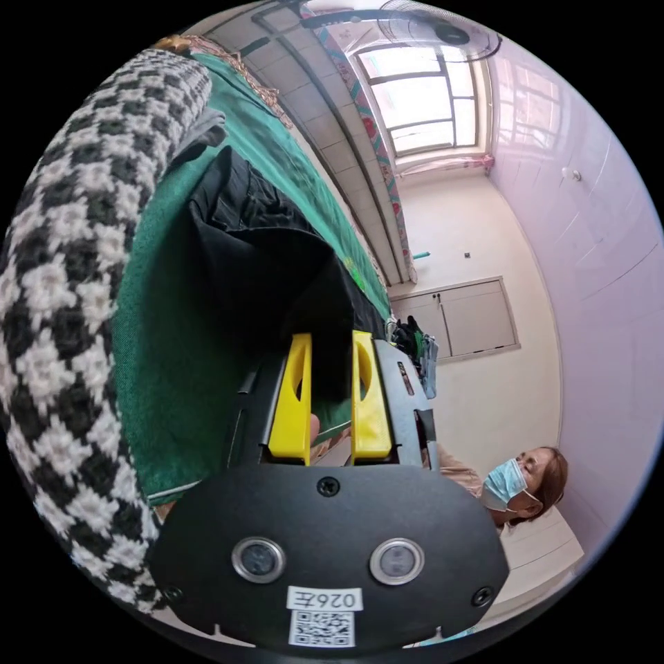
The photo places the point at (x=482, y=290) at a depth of 3.09 metres.
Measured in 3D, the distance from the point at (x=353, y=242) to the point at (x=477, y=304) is 3.47 metres.
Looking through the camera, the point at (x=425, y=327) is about 3.45 metres away.
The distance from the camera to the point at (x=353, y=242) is 0.94 metres.
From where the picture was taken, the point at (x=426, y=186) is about 3.48 metres away.
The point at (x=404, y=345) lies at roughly 1.31 metres from the camera.
